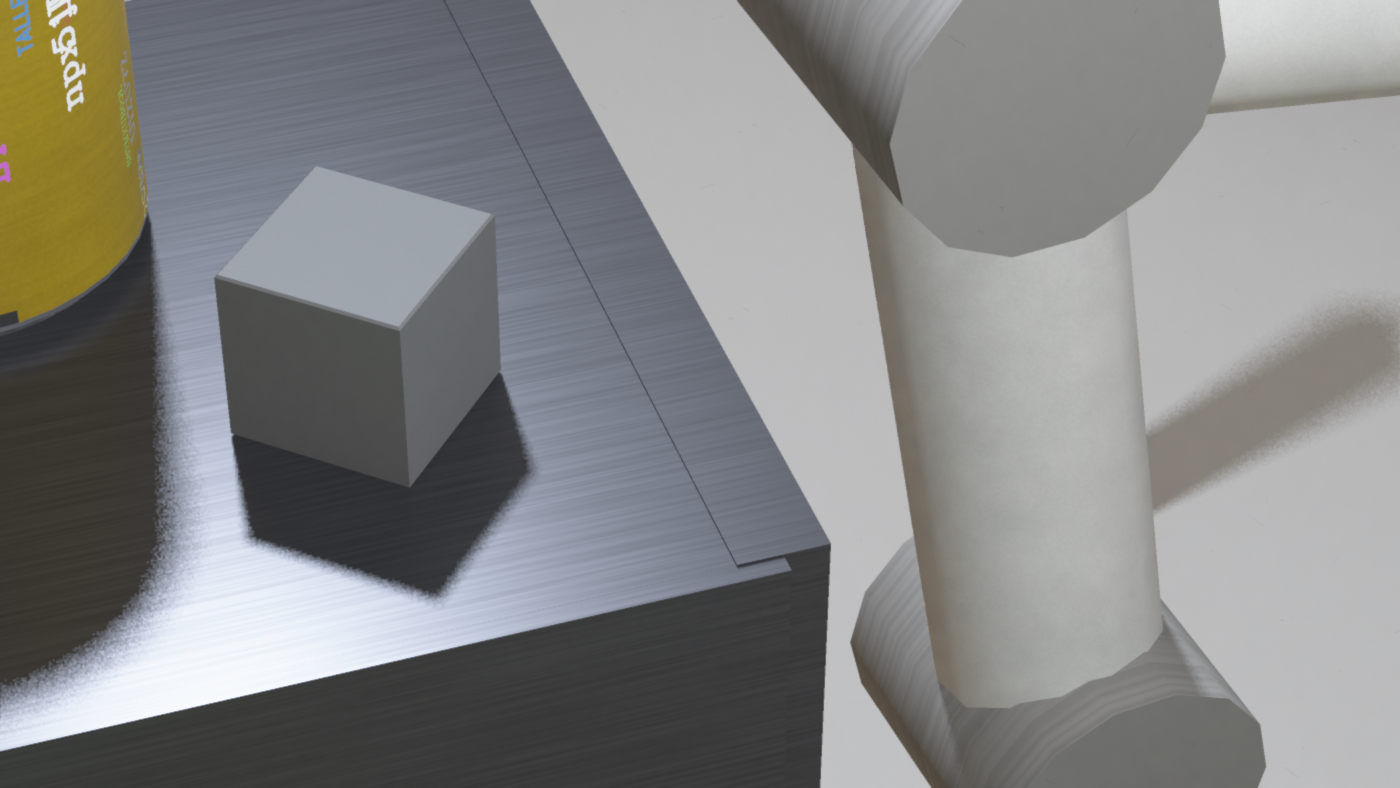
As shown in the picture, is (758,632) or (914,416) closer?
(758,632)

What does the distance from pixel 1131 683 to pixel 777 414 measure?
1.42m

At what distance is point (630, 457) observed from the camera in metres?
0.56

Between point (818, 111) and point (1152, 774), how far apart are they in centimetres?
172.6

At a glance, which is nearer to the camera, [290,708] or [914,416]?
[290,708]

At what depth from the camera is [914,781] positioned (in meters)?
2.06

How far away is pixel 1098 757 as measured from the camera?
35.88 inches

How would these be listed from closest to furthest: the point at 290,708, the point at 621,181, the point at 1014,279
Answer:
the point at 290,708
the point at 621,181
the point at 1014,279

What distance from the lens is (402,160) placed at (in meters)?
0.62

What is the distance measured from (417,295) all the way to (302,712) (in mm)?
70

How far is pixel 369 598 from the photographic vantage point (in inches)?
20.90

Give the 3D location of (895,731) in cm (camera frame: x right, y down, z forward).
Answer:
(5.8, 10.0, 98.0)

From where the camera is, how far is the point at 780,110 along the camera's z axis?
8.598 ft

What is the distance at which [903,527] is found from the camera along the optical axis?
2.24m

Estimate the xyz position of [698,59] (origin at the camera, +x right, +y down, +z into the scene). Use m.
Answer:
(-0.001, -0.269, 2.675)

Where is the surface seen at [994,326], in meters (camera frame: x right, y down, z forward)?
(0.073, -0.017, 0.820)

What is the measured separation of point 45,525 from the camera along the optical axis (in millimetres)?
544

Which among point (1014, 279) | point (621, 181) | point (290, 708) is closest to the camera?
point (290, 708)

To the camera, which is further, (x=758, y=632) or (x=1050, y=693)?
(x=1050, y=693)

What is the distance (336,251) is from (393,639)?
0.219 feet

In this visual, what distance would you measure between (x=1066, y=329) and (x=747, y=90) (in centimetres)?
183.2

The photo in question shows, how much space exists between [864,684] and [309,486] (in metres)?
0.46

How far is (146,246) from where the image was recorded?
602 mm
